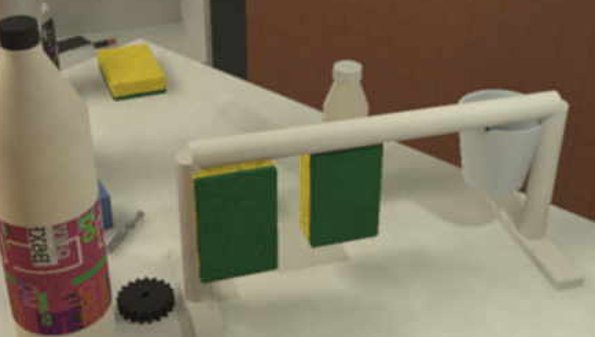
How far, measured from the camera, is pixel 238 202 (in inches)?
32.48

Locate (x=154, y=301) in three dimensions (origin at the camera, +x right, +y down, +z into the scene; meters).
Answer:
(-0.135, 0.126, 0.884)

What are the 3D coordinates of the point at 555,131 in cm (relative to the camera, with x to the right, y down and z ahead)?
(25.1, -3.6, 90.5)

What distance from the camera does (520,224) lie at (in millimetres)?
998

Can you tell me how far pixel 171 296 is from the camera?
0.892m

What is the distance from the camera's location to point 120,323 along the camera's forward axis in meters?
0.878

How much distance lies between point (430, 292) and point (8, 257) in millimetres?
402

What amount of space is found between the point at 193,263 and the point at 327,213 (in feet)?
0.447

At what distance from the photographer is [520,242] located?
983mm

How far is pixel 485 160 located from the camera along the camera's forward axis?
92.0cm

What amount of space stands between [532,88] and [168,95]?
1.657 feet

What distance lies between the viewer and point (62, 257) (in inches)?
30.12

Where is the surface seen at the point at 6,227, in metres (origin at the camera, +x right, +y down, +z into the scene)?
(-0.235, 0.048, 0.752)

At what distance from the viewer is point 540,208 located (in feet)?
3.129

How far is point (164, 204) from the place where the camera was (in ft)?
3.432
